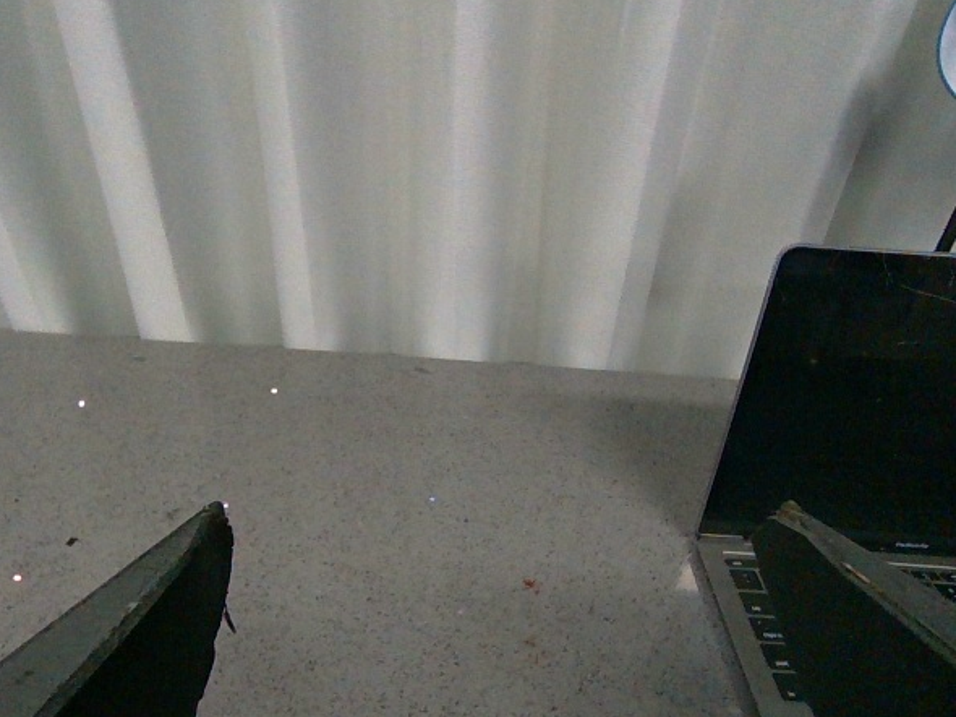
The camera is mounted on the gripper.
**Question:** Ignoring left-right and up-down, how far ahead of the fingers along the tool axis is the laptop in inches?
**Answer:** Approximately 9.6 inches.

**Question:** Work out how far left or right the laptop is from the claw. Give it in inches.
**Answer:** Right 9.3 inches.

